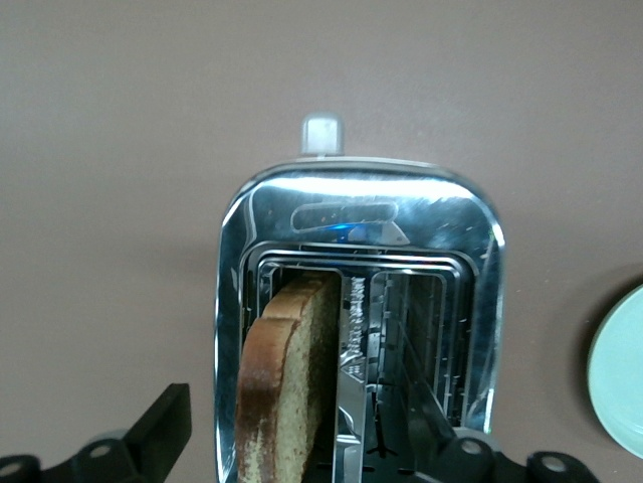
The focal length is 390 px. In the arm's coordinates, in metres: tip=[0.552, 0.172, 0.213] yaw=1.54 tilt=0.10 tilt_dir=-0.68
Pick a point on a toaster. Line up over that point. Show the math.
Toaster: pixel (409, 235)
Going straight down, the gripper lands at: (308, 356)
Gap right in the image ≈ 0.051 m
Gap up in the image ≈ 0.061 m
Image right, in the arm's axes = (cos(yaw), sin(yaw)) = (cos(1.54), sin(1.54)) = (0.031, 1.000)
Image up, in the arm's axes = (-sin(yaw), cos(yaw)) = (-1.000, 0.031)
Move = gap right × image right + gap up × image up = 0.051 × (0.031, 1.000) + 0.061 × (-1.000, 0.031) = (-0.059, 0.053) m
Target = tip + move = (0.552, 0.172) + (-0.059, 0.053) = (0.493, 0.225) m
Length of the move = √((-0.059)² + 0.053²) = 0.079 m
Lined up already (within 0.02 m)? 0.079 ≥ 0.02, so no
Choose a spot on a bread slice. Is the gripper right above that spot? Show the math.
Bread slice: pixel (288, 356)
Going straight down, the gripper lands at: (308, 356)
Gap right in the image ≈ -0.006 m
Gap up in the image ≈ 0.011 m
Image right, in the arm's axes = (cos(yaw), sin(yaw)) = (cos(1.54), sin(1.54)) = (0.031, 1.000)
Image up, in the arm's axes = (-sin(yaw), cos(yaw)) = (-1.000, 0.031)
Move = gap right × image right + gap up × image up = -0.006 × (0.031, 1.000) + 0.011 × (-1.000, 0.031) = (-0.011, -0.006) m
Target = tip + move = (0.552, 0.172) + (-0.011, -0.006) = (0.541, 0.166) m
Length of the move = √((-0.011)² + (-0.006)²) = 0.013 m
Lined up (within 0.02 m)? 0.013 < 0.02, so yes
